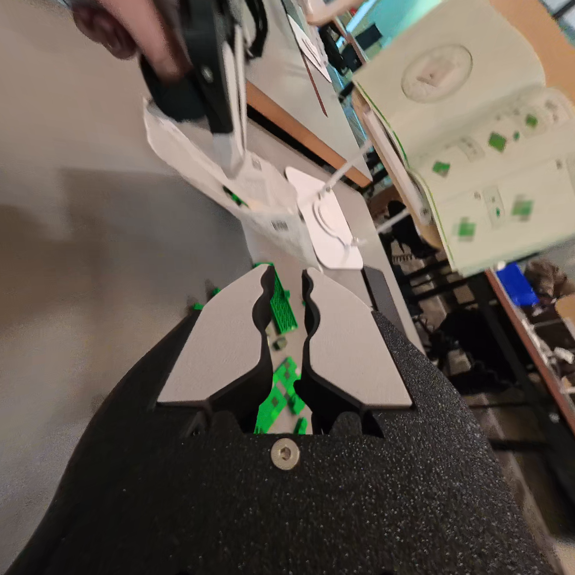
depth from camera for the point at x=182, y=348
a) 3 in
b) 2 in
a)
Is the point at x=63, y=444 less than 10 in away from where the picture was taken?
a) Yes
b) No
a)
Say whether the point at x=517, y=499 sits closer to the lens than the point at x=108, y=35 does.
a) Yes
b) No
b)
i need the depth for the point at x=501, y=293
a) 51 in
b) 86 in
a)
